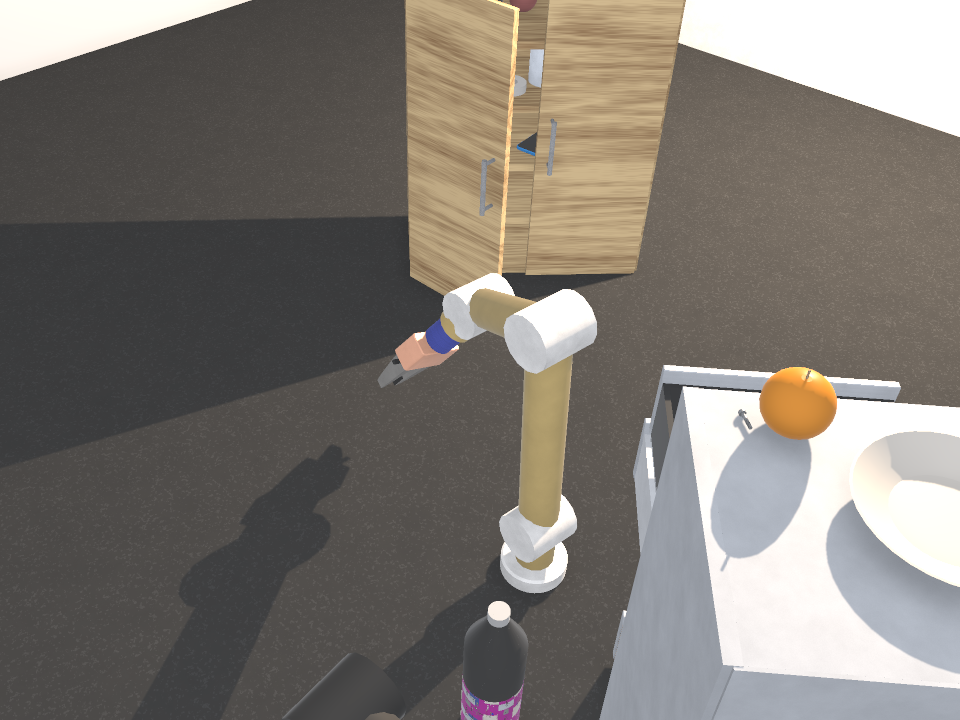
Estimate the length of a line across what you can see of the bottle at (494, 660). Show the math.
Actual span ≈ 8.3 cm
Opposite edges: (463, 659), (525, 662)
Apparent span = √((525 - 463)² + (662 - 659)²) = 62 px
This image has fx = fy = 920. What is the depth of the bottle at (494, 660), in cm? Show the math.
Distance from the camera = focal length × actual span / apparent span = 920 × 8.3 / 62 = 123.2 cm
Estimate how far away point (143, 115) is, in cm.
285.3
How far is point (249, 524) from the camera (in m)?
1.686
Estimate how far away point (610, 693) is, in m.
1.318
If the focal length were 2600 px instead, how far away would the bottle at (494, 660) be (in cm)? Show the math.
Distance from the camera = focal length × actual span / apparent span = 2600 × 8.3 / 62 = 348.1 cm
